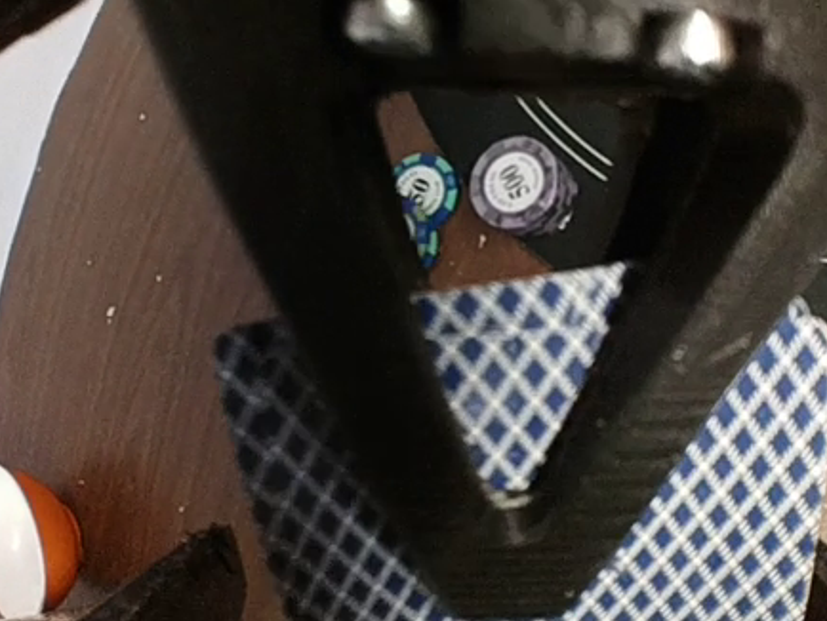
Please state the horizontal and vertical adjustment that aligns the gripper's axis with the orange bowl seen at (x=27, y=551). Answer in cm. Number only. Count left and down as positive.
(+32, +24)

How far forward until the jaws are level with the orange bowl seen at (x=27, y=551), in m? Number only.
0.14

